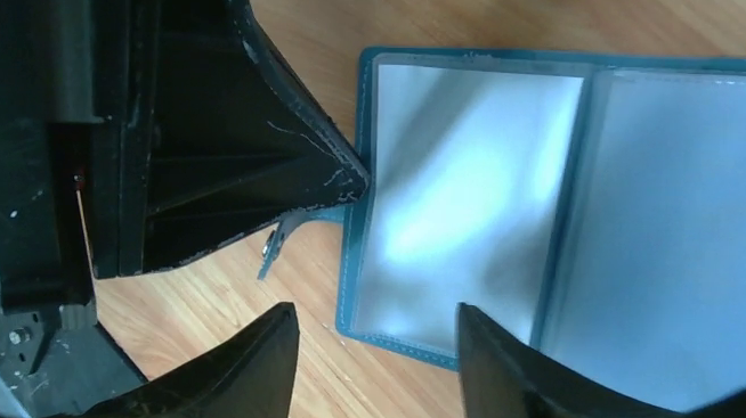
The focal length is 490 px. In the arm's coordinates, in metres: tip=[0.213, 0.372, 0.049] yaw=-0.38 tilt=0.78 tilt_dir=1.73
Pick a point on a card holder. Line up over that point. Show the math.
Card holder: pixel (615, 197)
Spot straight below the gripper: (396, 291)
Gap right in the image ~ 0.067 m
Gap up in the image ~ 0.037 m
Image right, in the arm's axes = (cos(yaw), sin(yaw)) = (cos(-0.38), sin(-0.38)) = (0.929, -0.371)
Image up, in the arm's axes = (-sin(yaw), cos(yaw)) = (0.371, 0.929)
Move = gap right * image right + gap up * image up = 0.067 * (0.929, -0.371) + 0.037 * (0.371, 0.929) = (0.076, 0.010) m
Target = tip + move = (0.213, 0.372) + (0.076, 0.010) = (0.289, 0.382) m
Length of the move = sqrt(0.076**2 + 0.010**2) = 0.077 m
Lined up before moving (within 0.02 m)? 0.077 >= 0.02, so no
